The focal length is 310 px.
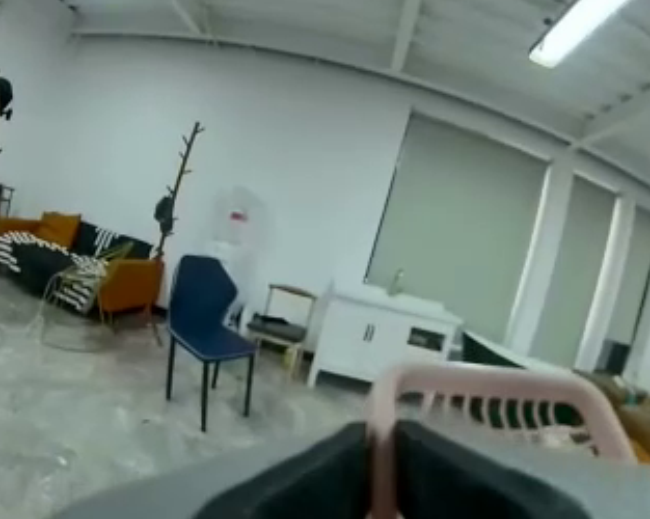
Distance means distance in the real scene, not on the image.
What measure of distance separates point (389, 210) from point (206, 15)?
8.274 ft

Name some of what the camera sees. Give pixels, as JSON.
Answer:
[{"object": "pink basket", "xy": [522, 407]}]

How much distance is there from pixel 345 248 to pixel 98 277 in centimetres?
199.9

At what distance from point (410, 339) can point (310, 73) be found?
99.39 inches

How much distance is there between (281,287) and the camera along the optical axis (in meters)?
2.362

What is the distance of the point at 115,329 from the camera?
2.250m

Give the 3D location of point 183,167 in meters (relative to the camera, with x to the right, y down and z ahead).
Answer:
(-1.083, -0.701, 2.294)

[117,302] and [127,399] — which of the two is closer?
[127,399]

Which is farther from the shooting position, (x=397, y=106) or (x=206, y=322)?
(x=397, y=106)

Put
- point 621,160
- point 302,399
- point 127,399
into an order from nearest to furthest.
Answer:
1. point 127,399
2. point 302,399
3. point 621,160

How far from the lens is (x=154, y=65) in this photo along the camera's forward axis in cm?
280.2

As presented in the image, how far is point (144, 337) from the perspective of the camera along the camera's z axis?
90.00 inches

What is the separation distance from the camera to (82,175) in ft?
9.423

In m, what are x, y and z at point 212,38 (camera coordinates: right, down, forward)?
(-1.098, -2.062, 2.581)

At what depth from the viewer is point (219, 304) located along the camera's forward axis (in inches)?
73.63

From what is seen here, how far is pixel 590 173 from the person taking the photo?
8.382 ft

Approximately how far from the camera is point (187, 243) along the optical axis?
281.2 centimetres

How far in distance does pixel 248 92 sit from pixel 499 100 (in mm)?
2302
